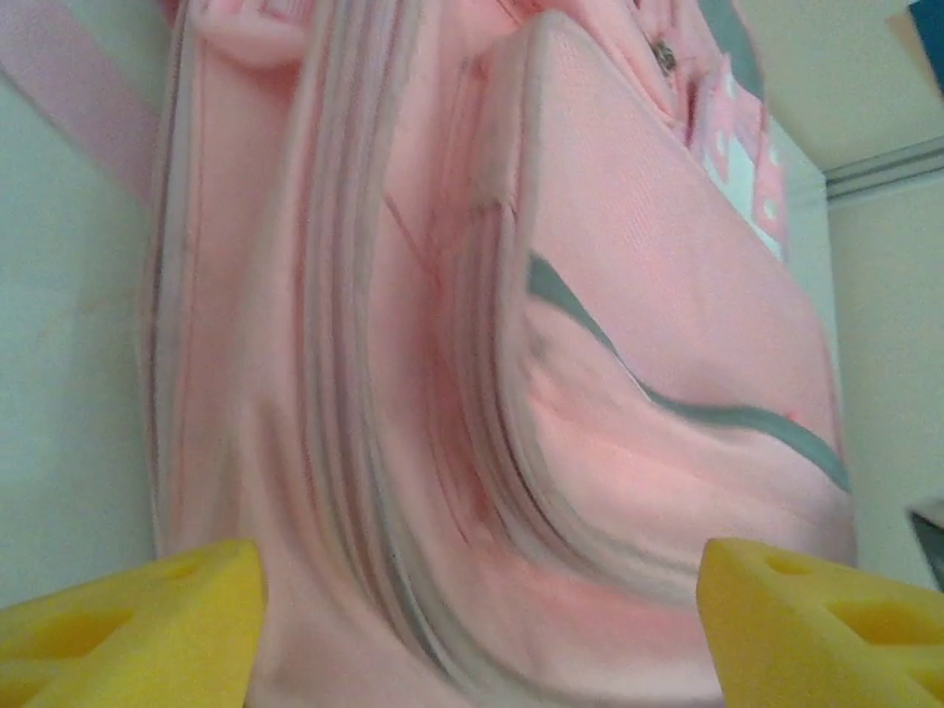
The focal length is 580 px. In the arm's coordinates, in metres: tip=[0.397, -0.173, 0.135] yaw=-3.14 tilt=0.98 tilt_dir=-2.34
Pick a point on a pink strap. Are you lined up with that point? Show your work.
Pink strap: pixel (50, 58)
Where the gripper would land, going straight down: (207, 522)
Offset right in the image ≈ -0.053 m
Offset up in the image ≈ 0.128 m
Image right, in the arm's axes = (cos(yaw), sin(yaw)) = (cos(-3.14), sin(-3.14)) = (-1.000, -0.002)
Image up, in the arm's axes = (-sin(yaw), cos(yaw)) = (0.002, -1.000)
Move = offset right × image right + offset up × image up = -0.053 × (-1.000, -0.002) + 0.128 × (0.002, -1.000) = (0.053, -0.128) m
Goal = tip + move = (0.397, -0.173) + (0.053, -0.128) = (0.450, -0.301) m
Distance to move = √(0.053² + (-0.128)²) = 0.139 m
Lined up (within 0.02 m)? 0.139 ≥ 0.02, so no
